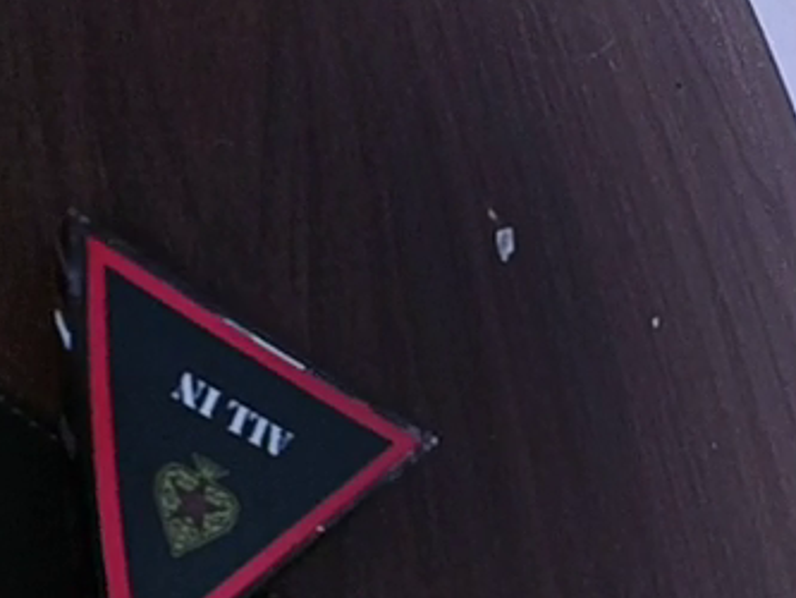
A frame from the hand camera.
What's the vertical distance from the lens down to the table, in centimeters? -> ~11.8cm.
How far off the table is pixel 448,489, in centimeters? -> ~0.0cm.
